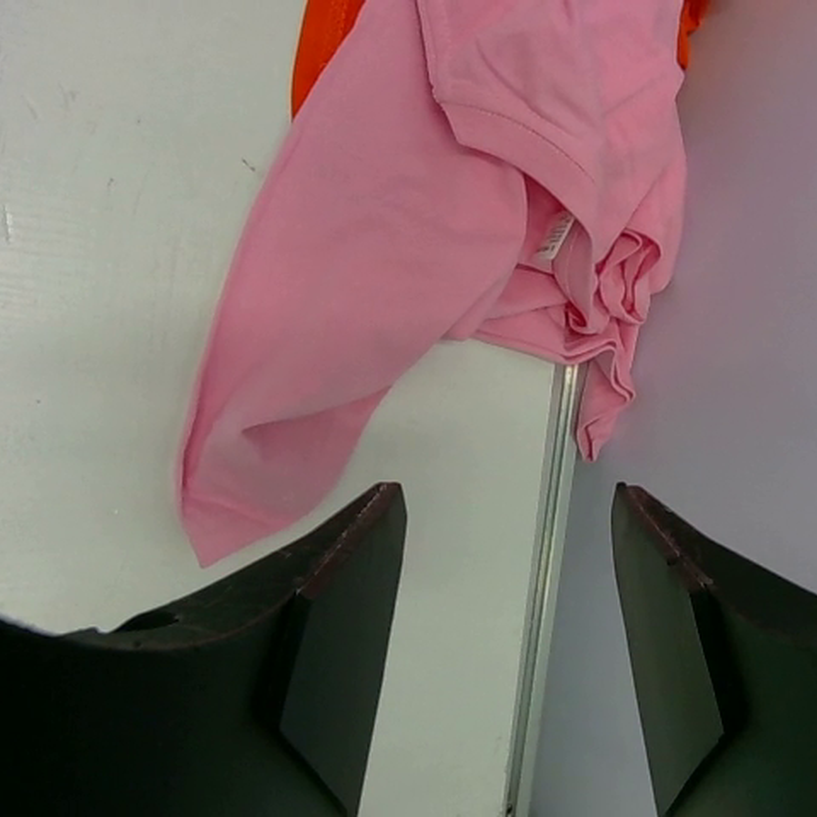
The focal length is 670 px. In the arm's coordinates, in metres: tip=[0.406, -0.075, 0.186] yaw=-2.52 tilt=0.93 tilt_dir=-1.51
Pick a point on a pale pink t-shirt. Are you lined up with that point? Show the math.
Pale pink t-shirt: at (426, 205)
Going straight down, the gripper lands at: (288, 424)
Offset right in the image ≈ 0.067 m
Offset up in the image ≈ 0.095 m
Image right, in the arm's axes = (cos(yaw), sin(yaw)) = (cos(-2.52), sin(-2.52)) = (-0.813, -0.582)
Image up, in the arm's axes = (-sin(yaw), cos(yaw)) = (0.582, -0.813)
Move = offset right · image right + offset up · image up = 0.067 · (-0.813, -0.582) + 0.095 · (0.582, -0.813) = (0.001, -0.116) m
New position = tip + move = (0.406, -0.075) + (0.001, -0.116) = (0.407, -0.191) m
Length of the move = √(0.001² + (-0.116)²) = 0.116 m
Lined up (within 0.02 m)? 0.116 ≥ 0.02, so no
